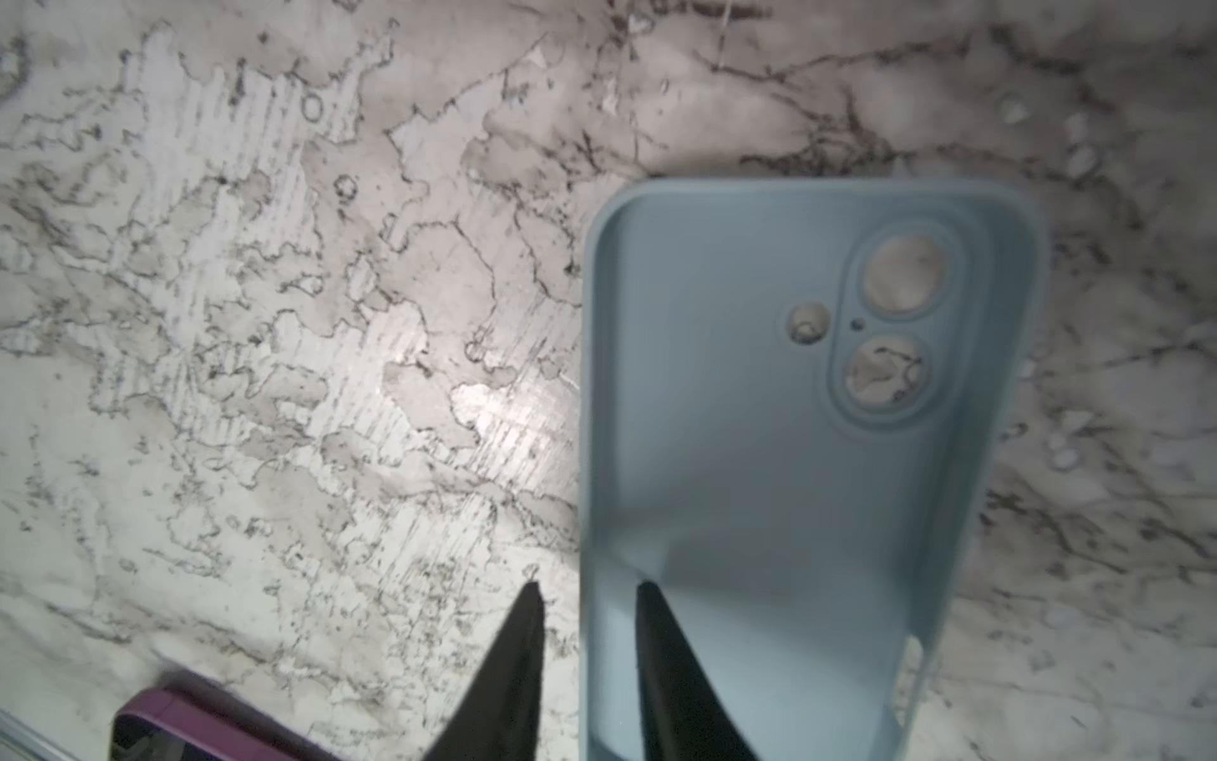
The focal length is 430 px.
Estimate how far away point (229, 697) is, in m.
0.143
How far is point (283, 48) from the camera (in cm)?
8.7
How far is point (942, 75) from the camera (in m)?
0.072
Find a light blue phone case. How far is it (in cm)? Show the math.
Pixel: (791, 461)
Edge pixels: (581, 469), (984, 473)
Size in pixels = sqrt((984 - 581)**2 + (473 - 469)**2) = 403 px
Physical size ~ 8.2 cm
Distance from the camera = focal length * physical size / size in pixels = 430 * 8.2 / 403 = 8.7 cm
